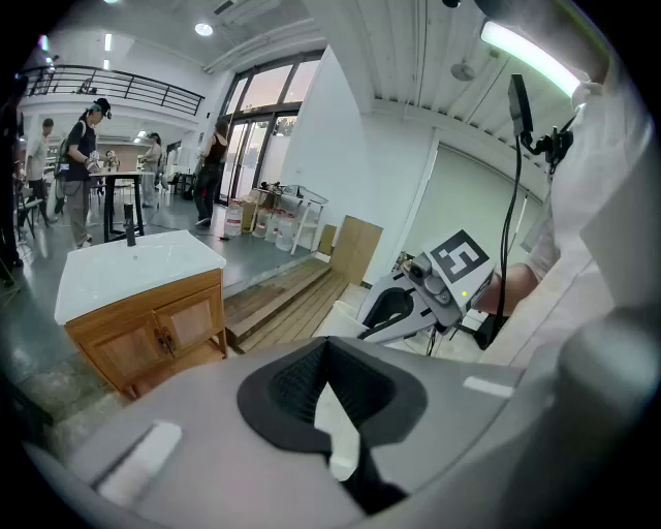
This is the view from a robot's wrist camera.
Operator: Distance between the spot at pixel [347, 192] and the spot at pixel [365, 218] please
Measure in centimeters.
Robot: Around 47.4 centimeters, point to point.
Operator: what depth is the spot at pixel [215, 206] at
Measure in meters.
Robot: The spot at pixel [215, 206] sits about 3.282 meters away.
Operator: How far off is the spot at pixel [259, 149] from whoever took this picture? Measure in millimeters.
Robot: I'd estimate 2941 millimeters.
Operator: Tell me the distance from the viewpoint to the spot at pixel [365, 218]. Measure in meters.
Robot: I'd estimate 2.209 meters.
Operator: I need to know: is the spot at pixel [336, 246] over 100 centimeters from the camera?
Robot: yes
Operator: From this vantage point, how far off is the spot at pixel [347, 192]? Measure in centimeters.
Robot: 221.2 centimeters from the camera.
